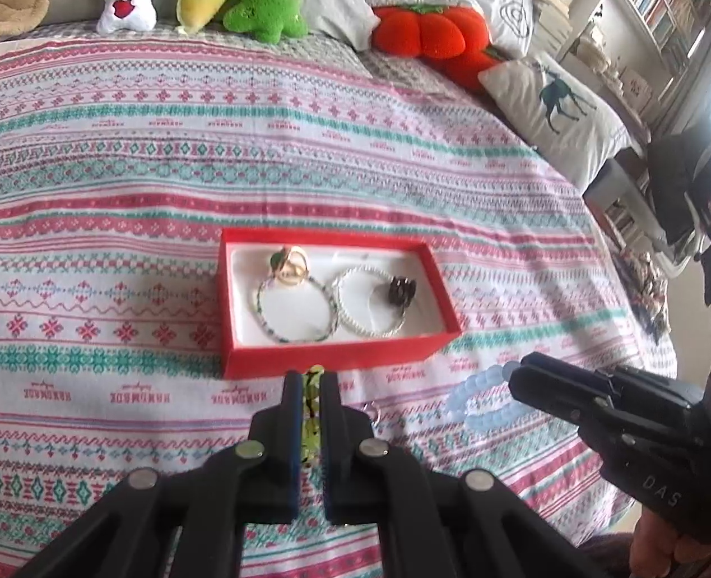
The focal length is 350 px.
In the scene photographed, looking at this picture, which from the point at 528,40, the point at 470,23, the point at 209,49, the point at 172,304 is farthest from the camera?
the point at 528,40

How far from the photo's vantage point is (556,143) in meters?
0.699

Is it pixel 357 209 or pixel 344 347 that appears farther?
pixel 357 209

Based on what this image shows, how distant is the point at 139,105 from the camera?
0.305 meters

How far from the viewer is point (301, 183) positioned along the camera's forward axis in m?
0.334

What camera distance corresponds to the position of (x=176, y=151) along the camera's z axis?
11.29 inches

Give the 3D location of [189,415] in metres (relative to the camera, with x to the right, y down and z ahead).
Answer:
(-0.105, 0.082, 0.194)

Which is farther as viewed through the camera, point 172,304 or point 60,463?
point 172,304

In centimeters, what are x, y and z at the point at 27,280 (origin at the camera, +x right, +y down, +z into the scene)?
(-23.9, -0.9, 16.7)

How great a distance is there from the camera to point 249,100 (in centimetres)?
37.2

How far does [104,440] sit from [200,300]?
128mm

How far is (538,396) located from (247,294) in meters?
0.190

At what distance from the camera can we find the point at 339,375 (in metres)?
0.268

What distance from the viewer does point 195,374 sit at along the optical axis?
0.215 meters

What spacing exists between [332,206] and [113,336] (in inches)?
9.42

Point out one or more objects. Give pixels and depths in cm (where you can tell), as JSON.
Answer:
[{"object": "red box", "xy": [334, 359], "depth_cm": 23.7}, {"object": "pale blue beaded bracelet", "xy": [476, 404]}, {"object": "gold ring", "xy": [292, 269]}, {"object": "small silver ring", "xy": [371, 411]}]

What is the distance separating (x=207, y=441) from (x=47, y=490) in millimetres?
121

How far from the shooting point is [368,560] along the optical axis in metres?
0.187
